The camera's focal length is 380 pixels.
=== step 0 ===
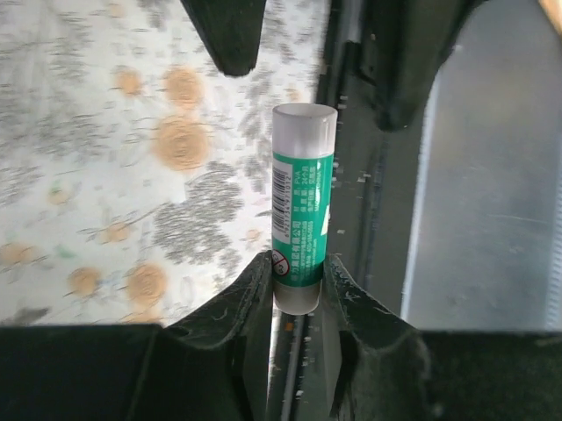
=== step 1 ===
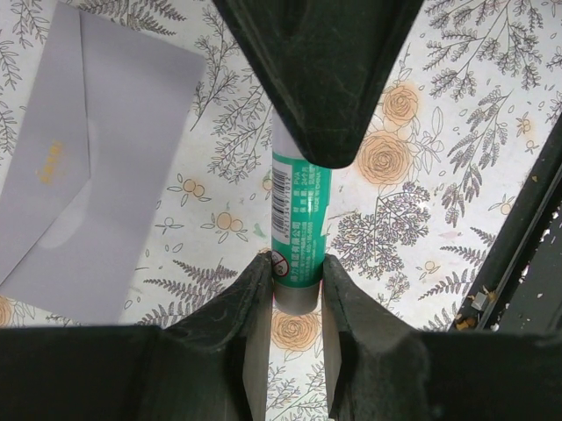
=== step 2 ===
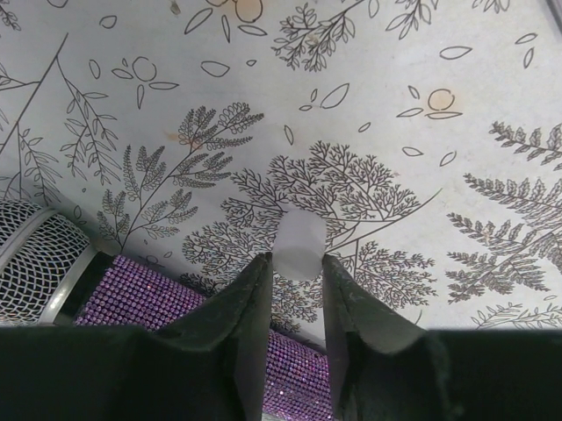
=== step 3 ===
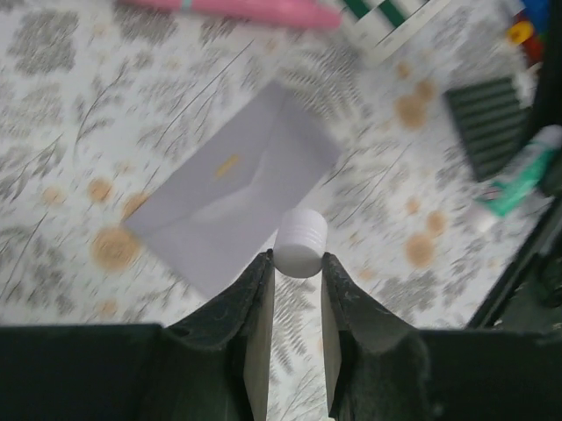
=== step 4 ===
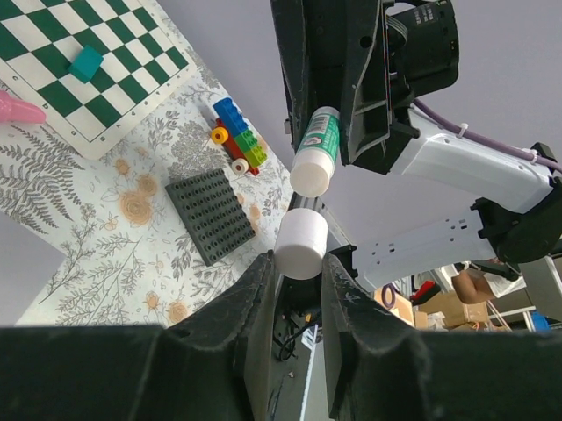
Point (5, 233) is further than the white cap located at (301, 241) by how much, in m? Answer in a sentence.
The additional distance from the camera to point (5, 233), beyond the white cap located at (301, 241), is 0.221 meters.
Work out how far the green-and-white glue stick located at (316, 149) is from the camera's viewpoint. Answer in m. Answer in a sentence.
The camera depth at the green-and-white glue stick located at (316, 149) is 0.170 meters.
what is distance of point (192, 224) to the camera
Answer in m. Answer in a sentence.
The range from the camera to point (192, 224) is 0.541 meters.
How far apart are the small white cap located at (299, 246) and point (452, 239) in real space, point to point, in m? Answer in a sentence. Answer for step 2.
The small white cap located at (299, 246) and point (452, 239) sit about 0.062 meters from each other.
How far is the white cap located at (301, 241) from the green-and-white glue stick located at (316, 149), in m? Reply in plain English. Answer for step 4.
Straight-line distance, the white cap located at (301, 241) to the green-and-white glue stick located at (316, 149): 0.052 meters.
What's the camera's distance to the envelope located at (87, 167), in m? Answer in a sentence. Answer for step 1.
From where the picture was taken, the envelope located at (87, 167) is about 0.287 meters away.
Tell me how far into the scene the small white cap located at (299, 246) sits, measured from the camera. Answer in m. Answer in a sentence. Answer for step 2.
The camera's distance to the small white cap located at (299, 246) comes out to 0.136 meters.
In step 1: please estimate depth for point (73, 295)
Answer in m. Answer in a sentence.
From the lens, point (73, 295) is about 0.297 meters away.
